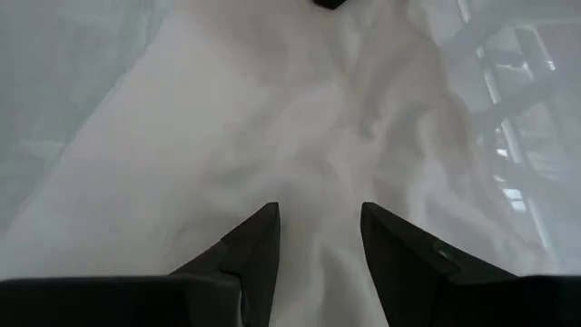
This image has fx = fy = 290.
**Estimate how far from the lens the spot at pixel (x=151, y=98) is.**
roughly 0.130 meters

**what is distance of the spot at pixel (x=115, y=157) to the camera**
roughly 0.119 meters

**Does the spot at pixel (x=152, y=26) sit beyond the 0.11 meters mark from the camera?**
yes

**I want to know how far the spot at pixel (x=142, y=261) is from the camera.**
roughly 0.108 meters

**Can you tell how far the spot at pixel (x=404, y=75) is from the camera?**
roughly 0.161 meters

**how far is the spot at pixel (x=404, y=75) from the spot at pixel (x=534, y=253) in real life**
roughly 0.117 meters

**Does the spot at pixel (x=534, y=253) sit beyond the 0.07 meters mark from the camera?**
yes

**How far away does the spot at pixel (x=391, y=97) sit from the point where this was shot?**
roughly 0.156 meters

